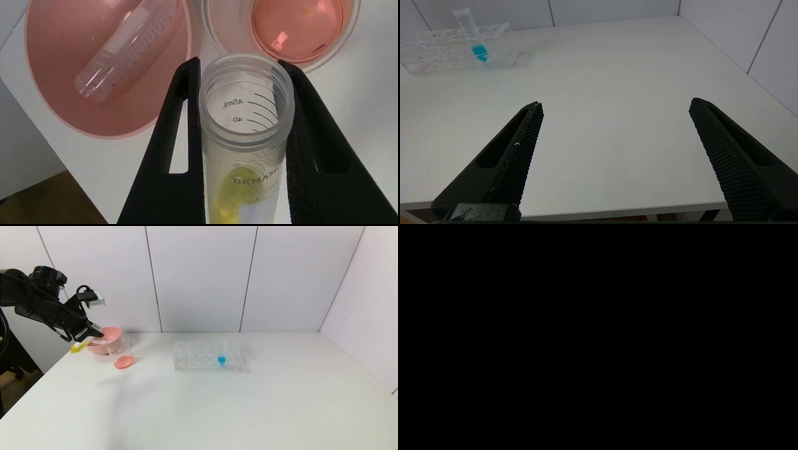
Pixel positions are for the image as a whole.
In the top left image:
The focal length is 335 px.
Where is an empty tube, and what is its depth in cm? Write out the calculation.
Position in the image: (128, 44)
Opposite edges: (115, 31), (143, 55)
Span in the image = √((143 − 115)² + (55 − 31)²) = 37 px
True span ≈ 3.1 cm
Depth = focal length × true span / span in the image = 335 × 3.1 / 37 = 28.1 cm
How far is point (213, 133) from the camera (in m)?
0.101
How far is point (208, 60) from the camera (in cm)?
30.4
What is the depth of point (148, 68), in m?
0.311
